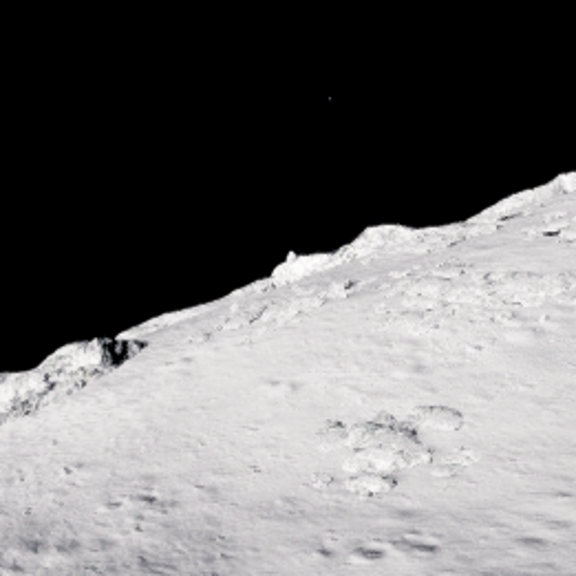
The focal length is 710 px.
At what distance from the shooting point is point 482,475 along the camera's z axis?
19.8 m

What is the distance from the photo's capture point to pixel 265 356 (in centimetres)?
3297

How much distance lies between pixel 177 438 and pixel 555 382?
12.8 m

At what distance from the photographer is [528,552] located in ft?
51.7

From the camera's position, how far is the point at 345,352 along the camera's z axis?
101 feet

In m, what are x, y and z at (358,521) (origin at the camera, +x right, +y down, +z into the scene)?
(1.50, 5.57, 18.45)

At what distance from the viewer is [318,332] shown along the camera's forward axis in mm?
34032

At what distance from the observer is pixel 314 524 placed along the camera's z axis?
18714mm

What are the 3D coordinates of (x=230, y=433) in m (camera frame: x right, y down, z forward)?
(-2.25, 5.10, 25.91)

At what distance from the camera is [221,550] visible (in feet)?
59.5

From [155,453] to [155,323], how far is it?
2443 cm

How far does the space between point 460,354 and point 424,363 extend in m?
1.31

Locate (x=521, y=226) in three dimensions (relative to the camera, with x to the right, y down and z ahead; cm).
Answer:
(1302, -375, 4321)

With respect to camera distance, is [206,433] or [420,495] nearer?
[420,495]

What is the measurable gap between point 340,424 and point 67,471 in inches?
397

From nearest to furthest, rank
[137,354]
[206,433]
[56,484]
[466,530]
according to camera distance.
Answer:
[466,530] < [56,484] < [206,433] < [137,354]

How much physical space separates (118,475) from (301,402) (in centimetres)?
711

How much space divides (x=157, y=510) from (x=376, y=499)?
6281 mm

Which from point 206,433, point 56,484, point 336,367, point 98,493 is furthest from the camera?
point 336,367

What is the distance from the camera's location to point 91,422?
102 ft

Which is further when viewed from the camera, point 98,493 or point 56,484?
point 56,484

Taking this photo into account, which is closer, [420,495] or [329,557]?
[329,557]

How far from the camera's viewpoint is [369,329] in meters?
32.5
